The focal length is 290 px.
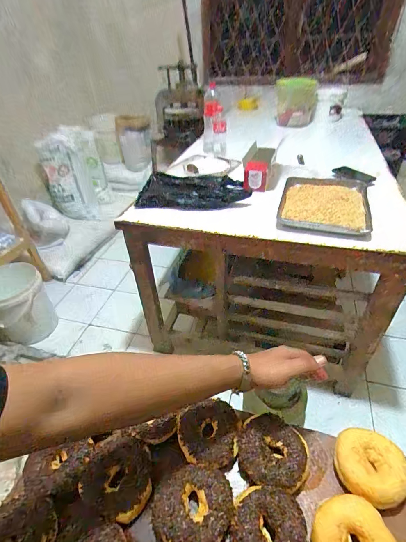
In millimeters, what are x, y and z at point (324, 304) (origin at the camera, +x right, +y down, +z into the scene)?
(471, 128, 1124)

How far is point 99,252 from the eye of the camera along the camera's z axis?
2336 millimetres

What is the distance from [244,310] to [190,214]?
49.2 cm

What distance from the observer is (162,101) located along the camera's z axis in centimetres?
230.0

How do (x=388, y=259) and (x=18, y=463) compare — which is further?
(x=388, y=259)

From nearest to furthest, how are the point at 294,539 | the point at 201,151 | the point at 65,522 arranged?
the point at 294,539
the point at 65,522
the point at 201,151

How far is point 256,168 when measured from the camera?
1.195 m

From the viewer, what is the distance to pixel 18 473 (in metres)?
0.454

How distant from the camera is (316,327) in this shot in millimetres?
1237

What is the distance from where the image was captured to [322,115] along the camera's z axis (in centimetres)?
215.7

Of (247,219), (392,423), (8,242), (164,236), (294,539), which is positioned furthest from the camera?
(8,242)

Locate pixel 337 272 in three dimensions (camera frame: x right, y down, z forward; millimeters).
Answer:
(463, 6, 999)

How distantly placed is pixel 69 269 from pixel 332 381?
2.002m

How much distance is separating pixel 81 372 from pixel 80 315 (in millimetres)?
1881

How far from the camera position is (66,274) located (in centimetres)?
226.0

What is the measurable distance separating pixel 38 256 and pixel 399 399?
2609mm

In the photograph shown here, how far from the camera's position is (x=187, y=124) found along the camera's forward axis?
2.260 meters

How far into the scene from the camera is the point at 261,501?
381 millimetres

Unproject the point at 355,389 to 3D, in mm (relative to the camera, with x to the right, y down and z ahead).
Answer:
(691, 535, 1312)

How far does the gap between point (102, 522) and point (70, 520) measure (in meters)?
0.044

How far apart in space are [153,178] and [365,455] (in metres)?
1.157

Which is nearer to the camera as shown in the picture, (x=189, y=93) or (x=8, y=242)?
(x=8, y=242)

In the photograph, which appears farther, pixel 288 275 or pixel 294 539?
pixel 288 275
